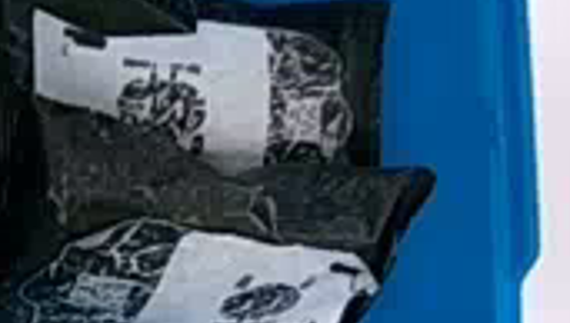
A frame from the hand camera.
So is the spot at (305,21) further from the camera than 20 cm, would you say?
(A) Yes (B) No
A

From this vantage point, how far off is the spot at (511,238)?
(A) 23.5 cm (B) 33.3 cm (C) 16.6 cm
A

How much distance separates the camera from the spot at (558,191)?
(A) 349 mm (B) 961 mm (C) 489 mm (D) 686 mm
A

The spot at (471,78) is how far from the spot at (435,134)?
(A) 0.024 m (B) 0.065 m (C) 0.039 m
A

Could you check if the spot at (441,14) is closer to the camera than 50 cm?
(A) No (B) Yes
B

